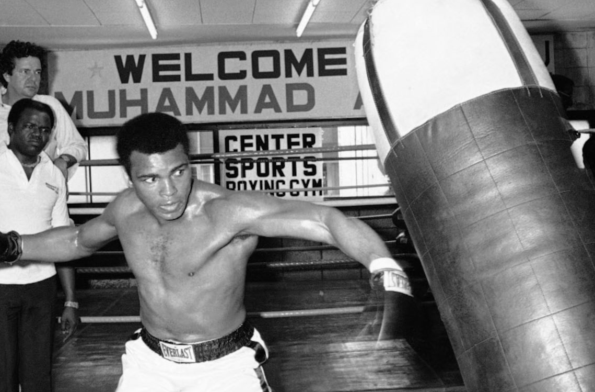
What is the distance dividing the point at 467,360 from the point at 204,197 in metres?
0.99

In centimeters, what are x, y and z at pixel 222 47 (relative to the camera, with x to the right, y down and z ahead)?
(-96, -191, 853)

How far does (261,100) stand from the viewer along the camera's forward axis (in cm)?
847

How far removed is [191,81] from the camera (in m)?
8.45

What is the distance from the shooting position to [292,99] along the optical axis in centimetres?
849

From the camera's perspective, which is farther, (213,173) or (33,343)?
(213,173)

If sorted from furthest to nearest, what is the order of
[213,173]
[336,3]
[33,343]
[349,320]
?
[213,173] > [336,3] > [349,320] > [33,343]

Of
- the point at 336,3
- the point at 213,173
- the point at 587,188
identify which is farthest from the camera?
the point at 213,173

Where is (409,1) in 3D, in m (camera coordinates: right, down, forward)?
(0.38, -0.66, 2.26)

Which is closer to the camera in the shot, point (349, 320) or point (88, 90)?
point (349, 320)

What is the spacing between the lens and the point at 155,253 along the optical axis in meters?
2.21

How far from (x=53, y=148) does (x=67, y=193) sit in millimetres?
517

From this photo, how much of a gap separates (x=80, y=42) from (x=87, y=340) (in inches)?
185

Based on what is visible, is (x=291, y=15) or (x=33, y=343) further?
(x=291, y=15)

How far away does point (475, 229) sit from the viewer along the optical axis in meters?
1.99

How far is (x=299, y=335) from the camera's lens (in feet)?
15.6

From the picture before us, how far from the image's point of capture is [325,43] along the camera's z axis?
28.2 ft

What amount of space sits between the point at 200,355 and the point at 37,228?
1.14 m

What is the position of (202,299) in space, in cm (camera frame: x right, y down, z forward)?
(-31, 34, 217)

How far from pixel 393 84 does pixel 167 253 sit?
94cm

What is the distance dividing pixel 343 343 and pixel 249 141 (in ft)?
14.8

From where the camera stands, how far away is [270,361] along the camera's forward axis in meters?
3.94

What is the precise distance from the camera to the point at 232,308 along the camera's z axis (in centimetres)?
221
